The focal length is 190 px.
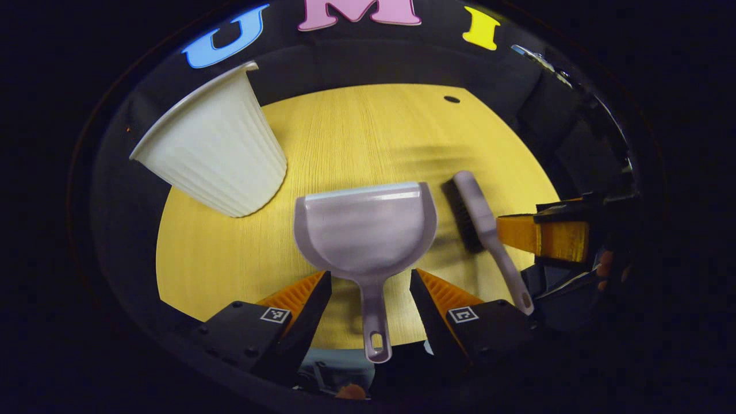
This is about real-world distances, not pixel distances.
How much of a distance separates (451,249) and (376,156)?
223 millimetres

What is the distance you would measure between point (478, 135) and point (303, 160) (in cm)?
39.8

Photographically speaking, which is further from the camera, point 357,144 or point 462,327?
point 357,144

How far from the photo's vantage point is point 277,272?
0.245 m

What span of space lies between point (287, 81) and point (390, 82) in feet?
1.080

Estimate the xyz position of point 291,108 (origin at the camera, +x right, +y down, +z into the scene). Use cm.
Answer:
(-22.5, -34.0, 43.5)

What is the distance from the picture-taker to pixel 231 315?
0.211 ft

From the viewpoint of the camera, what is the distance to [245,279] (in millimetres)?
240

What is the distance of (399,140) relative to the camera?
34.2 centimetres

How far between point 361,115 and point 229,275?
0.478 meters

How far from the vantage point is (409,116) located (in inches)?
14.87

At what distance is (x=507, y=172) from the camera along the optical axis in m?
0.298

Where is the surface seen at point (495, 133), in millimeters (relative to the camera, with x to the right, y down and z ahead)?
(331, -221, 350)

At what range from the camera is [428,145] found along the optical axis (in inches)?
13.12

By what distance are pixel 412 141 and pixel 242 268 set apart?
41.9cm

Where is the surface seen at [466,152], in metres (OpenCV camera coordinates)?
(0.203, -0.132, 0.322)

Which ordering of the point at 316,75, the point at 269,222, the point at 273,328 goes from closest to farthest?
the point at 273,328
the point at 269,222
the point at 316,75

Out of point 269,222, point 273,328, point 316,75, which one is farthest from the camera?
point 316,75

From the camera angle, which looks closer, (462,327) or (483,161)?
(462,327)

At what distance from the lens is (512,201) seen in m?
0.269

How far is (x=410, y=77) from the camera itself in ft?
1.435

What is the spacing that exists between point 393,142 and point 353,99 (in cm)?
23.5

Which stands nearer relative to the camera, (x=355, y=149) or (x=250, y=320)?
(x=250, y=320)
